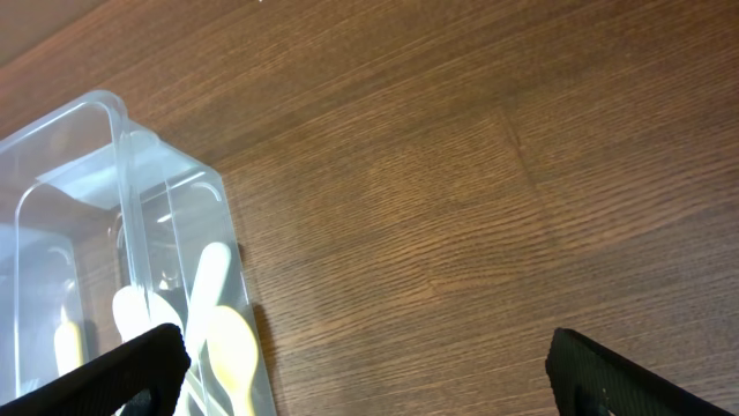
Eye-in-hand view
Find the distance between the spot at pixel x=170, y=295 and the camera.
25.7 cm
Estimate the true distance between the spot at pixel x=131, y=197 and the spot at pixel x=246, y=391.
13.1 cm
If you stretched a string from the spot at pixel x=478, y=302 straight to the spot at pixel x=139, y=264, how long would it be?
18.9 cm
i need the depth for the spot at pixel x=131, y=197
18.9 cm
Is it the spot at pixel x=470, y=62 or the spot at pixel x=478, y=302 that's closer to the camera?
the spot at pixel x=478, y=302
